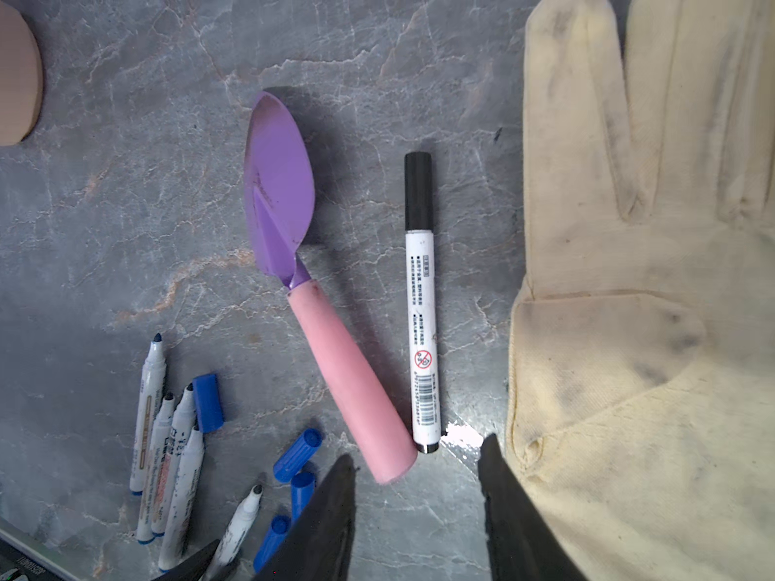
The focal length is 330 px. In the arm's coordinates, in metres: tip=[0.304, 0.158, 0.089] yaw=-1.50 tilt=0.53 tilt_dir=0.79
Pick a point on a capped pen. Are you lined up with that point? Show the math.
Capped pen: at (421, 306)
Going straight down, the gripper lands at: (470, 379)
Error right in the image ~ -0.022 m
Error up in the image ~ 0.036 m
Image right, in the arm's axes = (cos(yaw), sin(yaw)) = (cos(-1.50), sin(-1.50)) = (0.071, -0.997)
Image up, in the arm's axes = (-sin(yaw), cos(yaw)) = (0.997, 0.071)
Move = error right * image right + error up * image up = -0.022 * (0.071, -0.997) + 0.036 * (0.997, 0.071) = (0.034, 0.024) m
Target = tip + move = (0.304, 0.158) + (0.034, 0.024) = (0.338, 0.182) m
Distance to move = sqrt(0.034**2 + 0.024**2) = 0.042 m
Lined up (within 0.02 m)? 0.042 >= 0.02, so no
